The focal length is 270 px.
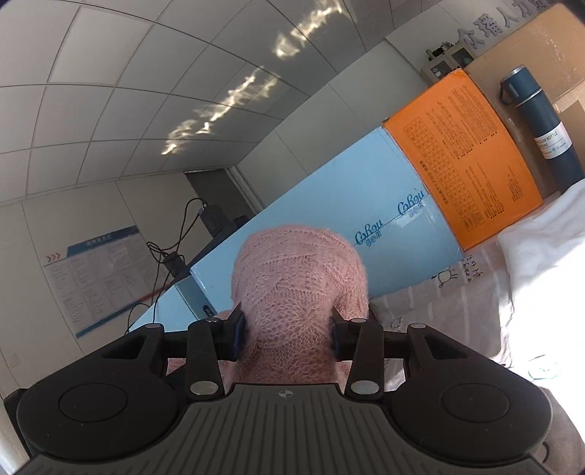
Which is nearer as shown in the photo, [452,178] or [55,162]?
[452,178]

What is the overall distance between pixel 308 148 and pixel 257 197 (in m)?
1.221

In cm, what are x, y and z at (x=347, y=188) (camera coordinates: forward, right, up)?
(44.6, 10.8, 9.3)

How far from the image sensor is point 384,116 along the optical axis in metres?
3.428

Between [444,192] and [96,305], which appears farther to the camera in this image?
[96,305]

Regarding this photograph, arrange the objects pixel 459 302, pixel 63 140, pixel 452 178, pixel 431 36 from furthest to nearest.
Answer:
1. pixel 431 36
2. pixel 63 140
3. pixel 452 178
4. pixel 459 302

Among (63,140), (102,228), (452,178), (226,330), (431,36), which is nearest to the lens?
(226,330)

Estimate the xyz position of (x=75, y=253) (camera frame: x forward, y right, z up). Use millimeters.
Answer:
(1987, -1918, -95)

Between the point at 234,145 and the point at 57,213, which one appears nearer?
the point at 57,213

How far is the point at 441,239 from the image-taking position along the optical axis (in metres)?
0.409

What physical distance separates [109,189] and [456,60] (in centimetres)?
459.1

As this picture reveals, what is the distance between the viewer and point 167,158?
10.279ft

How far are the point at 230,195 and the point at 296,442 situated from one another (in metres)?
4.460

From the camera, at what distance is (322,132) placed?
3.909 m

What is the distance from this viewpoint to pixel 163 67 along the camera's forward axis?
1.732m

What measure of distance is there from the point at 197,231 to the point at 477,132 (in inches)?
131.97

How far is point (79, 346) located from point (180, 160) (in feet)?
8.613

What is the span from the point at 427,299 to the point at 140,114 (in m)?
2.629

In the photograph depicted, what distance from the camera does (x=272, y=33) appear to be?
6.788 feet

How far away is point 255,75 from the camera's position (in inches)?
103.34

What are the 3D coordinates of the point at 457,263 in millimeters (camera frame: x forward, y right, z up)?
(387, 290, -33)

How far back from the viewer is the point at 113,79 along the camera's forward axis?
1.491m

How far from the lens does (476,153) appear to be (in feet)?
1.230
